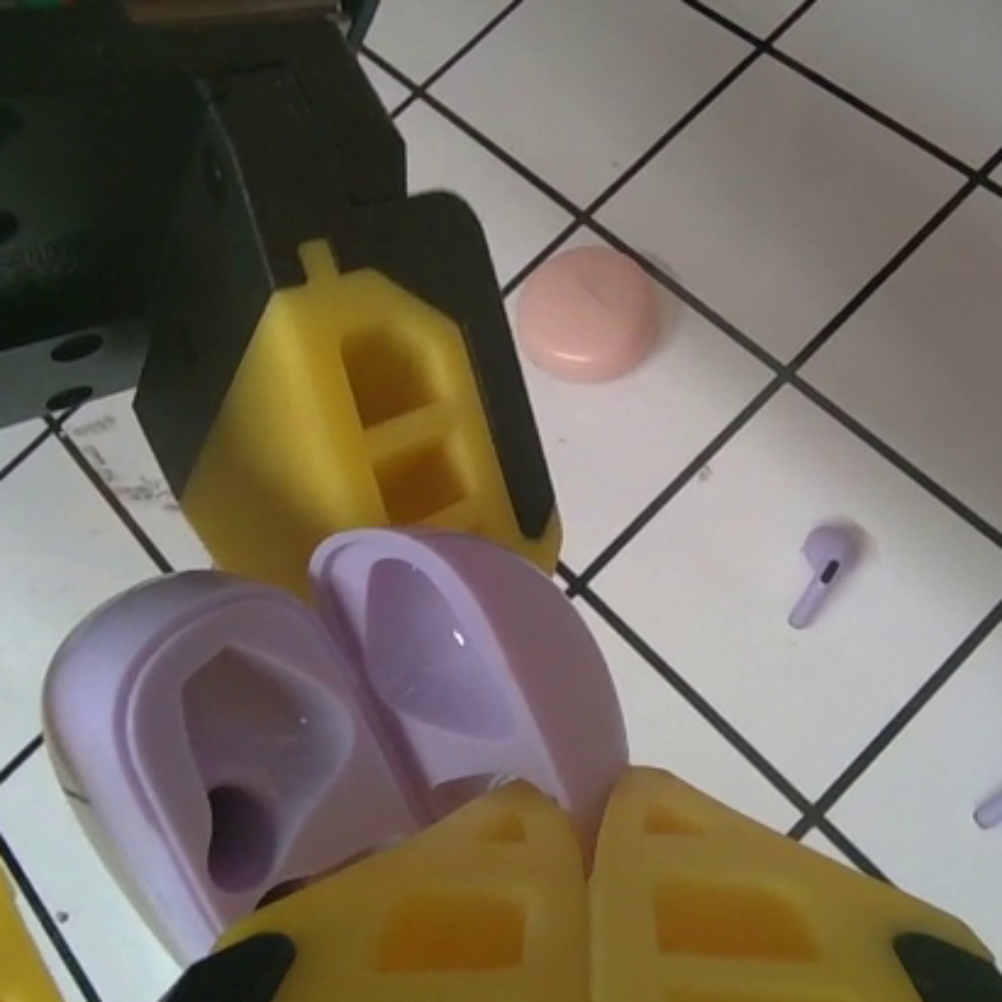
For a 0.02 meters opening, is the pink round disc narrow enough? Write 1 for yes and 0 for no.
0
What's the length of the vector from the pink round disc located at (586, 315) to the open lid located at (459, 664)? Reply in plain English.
The direct distance between the pink round disc and the open lid works out to 0.250 meters.
